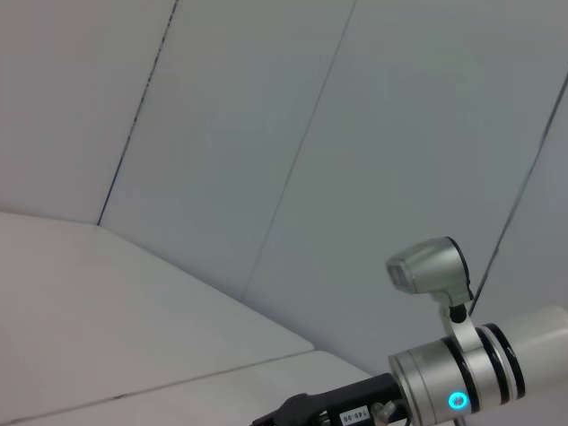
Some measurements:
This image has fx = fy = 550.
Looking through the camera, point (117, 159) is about 120 cm away.
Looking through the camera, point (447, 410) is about 44 cm away.
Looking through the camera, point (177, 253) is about 112 cm away.
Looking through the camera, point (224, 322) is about 87 cm away.
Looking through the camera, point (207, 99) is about 113 cm away.
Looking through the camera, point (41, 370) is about 52 cm away.
